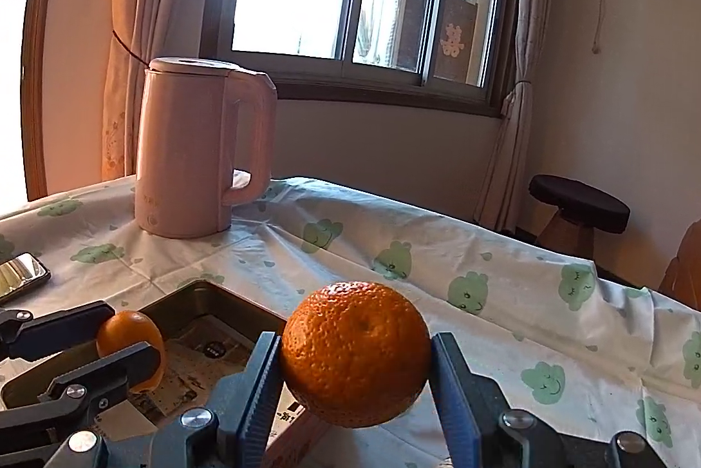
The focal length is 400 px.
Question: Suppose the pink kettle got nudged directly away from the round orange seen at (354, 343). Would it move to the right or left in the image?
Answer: left

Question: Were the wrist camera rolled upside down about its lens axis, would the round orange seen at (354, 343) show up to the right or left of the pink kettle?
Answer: left

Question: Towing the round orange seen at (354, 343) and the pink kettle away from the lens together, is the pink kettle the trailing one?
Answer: no

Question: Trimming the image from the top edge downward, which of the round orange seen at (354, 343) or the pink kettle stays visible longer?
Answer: the round orange

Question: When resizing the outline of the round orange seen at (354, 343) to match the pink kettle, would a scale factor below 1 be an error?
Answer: yes

